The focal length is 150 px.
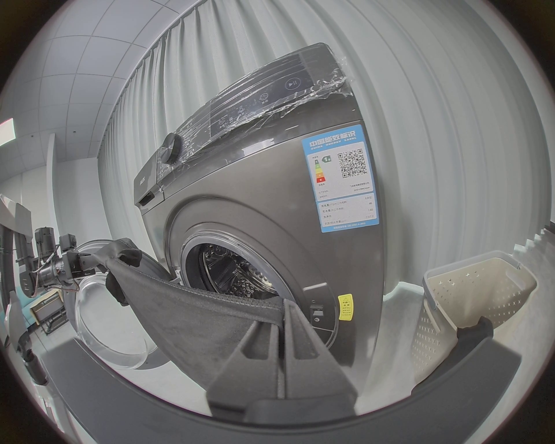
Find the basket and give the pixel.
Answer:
(469,300)

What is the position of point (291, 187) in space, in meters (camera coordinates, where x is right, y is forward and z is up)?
(0.016, 0.185, 0.043)

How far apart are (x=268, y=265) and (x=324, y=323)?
14.4 centimetres

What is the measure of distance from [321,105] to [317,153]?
0.057m

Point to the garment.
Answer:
[190, 324]

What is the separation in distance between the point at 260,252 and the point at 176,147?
24.5cm

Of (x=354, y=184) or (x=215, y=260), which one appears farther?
(x=215, y=260)

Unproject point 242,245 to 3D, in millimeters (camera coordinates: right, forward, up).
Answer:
(-59, 244, -39)

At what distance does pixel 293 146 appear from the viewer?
16.9cm

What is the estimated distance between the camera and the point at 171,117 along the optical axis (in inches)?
33.75

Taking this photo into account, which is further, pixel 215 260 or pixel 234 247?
pixel 215 260

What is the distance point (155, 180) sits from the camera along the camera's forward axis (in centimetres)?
28.4

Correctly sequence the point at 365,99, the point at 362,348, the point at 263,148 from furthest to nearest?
the point at 365,99 > the point at 362,348 > the point at 263,148

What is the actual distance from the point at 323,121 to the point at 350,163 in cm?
5.7

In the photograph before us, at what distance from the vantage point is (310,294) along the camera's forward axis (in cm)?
22.3

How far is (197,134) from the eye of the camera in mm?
213

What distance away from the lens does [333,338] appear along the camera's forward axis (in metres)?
0.229

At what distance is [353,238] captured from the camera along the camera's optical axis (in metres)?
0.173

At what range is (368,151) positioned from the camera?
139mm
